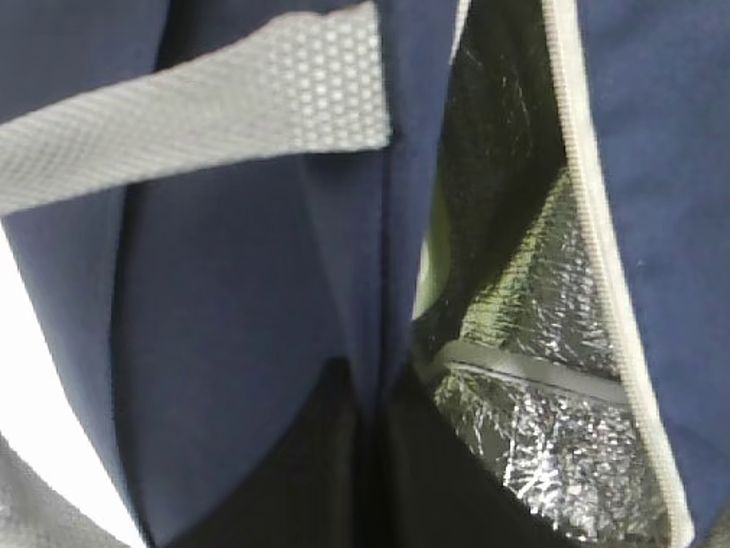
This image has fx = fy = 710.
From the lens, the spot at pixel (431, 435) is about 0.09 m away.
Depth comparison of the spot at pixel (385, 399) and the spot at pixel (324, 518): the farther is the spot at pixel (385, 399).
Measured from the camera, the spot at pixel (378, 123) is 0.10 m away.
Between the spot at pixel (484, 499) and the spot at pixel (338, 382), the lens is nearest to the spot at pixel (484, 499).
The distance of the spot at pixel (431, 435) from the spot at pixel (219, 490) is about 0.07 m.
